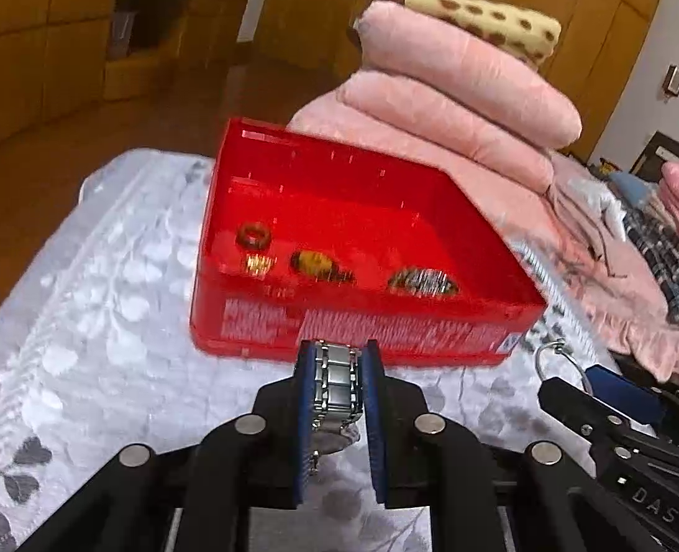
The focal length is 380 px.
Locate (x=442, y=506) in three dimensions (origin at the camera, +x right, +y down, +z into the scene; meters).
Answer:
(0.018, 0.040, 0.056)

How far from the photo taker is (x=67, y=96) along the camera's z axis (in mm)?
1173

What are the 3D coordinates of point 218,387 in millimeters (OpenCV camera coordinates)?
(-68, 64, 204)

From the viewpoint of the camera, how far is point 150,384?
18.7cm

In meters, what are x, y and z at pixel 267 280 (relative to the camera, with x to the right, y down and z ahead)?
(-0.035, 0.002, 0.186)

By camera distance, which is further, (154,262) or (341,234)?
(341,234)

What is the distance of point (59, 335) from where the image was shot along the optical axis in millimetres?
181

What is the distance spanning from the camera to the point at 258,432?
75 mm

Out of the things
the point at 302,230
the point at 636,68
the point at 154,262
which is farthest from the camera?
the point at 636,68

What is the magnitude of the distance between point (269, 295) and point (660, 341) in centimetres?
118.7

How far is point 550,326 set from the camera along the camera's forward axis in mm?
365

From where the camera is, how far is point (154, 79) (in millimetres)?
1651

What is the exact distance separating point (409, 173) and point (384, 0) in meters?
0.706

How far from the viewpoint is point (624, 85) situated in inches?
96.35

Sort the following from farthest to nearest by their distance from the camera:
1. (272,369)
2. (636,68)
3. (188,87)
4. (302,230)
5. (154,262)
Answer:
1. (636,68)
2. (188,87)
3. (302,230)
4. (154,262)
5. (272,369)

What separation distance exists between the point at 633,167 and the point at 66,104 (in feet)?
11.444

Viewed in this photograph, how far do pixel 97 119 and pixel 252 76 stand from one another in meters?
1.543

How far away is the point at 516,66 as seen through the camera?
80.0 centimetres

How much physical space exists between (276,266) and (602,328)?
0.943 m

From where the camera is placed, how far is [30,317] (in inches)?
7.02

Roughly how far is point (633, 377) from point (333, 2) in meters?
3.770

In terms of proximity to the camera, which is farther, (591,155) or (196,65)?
(591,155)

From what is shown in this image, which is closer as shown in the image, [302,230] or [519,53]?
[302,230]
